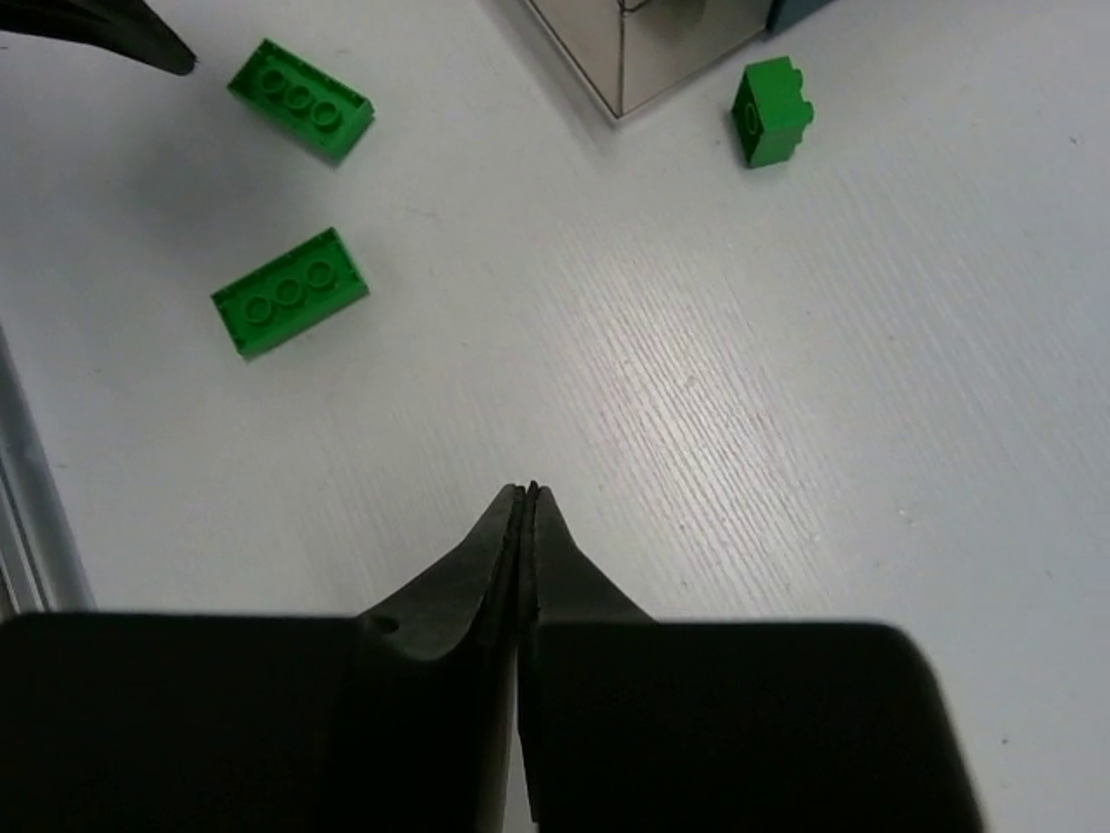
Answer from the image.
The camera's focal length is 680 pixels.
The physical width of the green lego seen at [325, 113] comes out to 0.03m.
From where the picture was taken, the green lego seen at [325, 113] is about 0.32m away.
